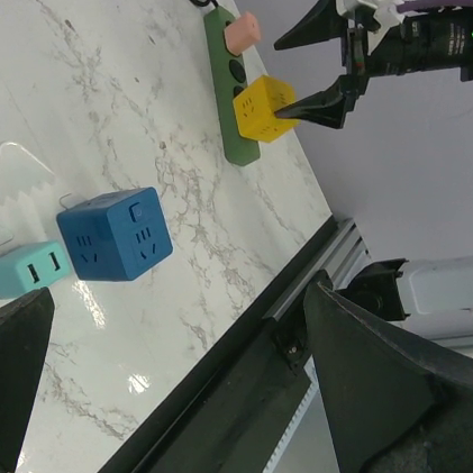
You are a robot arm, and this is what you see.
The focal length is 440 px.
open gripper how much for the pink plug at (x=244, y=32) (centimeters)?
5.2 centimeters or so.
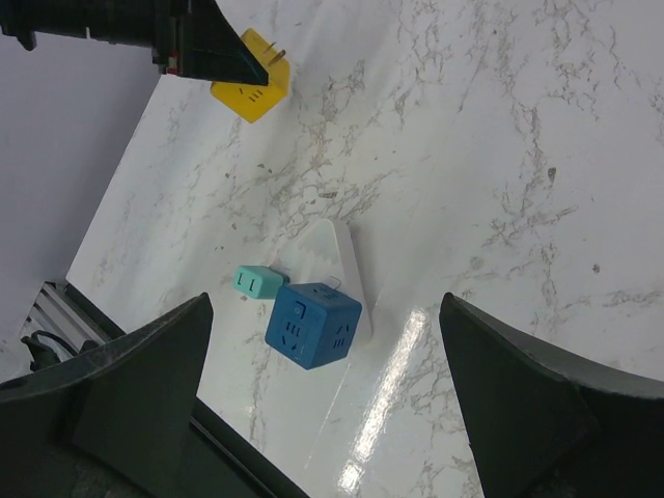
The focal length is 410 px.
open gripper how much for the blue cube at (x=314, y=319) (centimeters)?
7.9 centimeters or so.
